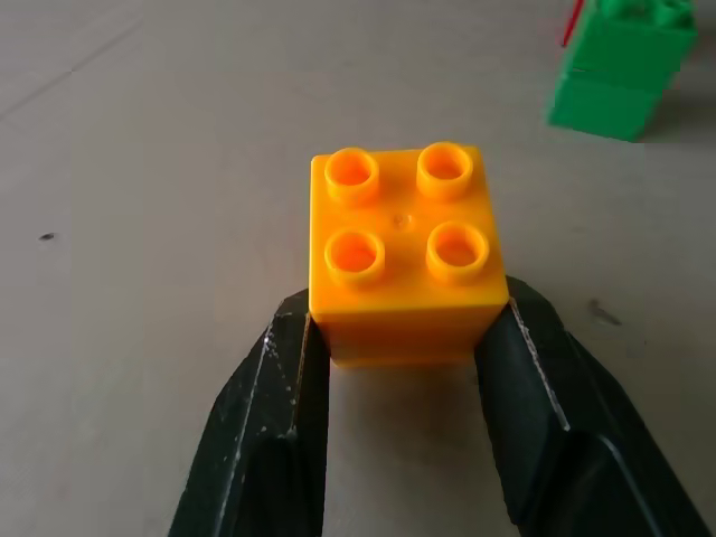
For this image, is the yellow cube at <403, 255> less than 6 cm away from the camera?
No
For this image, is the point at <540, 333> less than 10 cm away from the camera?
Yes
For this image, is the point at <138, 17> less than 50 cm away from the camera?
Yes
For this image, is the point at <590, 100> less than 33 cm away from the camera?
Yes
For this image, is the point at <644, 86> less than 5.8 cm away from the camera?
No
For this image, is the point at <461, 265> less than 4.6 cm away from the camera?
No
